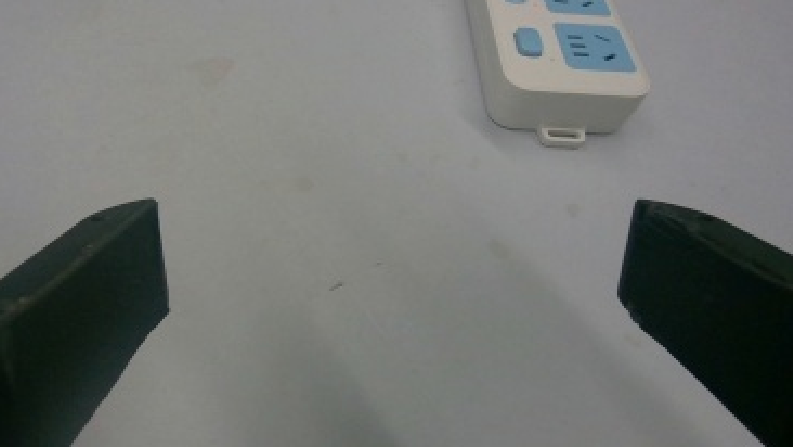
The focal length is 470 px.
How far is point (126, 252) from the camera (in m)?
0.078
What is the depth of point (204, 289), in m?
0.182
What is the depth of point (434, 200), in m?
0.210
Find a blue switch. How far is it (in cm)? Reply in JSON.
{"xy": [527, 40], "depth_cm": 22.8}
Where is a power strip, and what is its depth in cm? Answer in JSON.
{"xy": [566, 83], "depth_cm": 21.6}
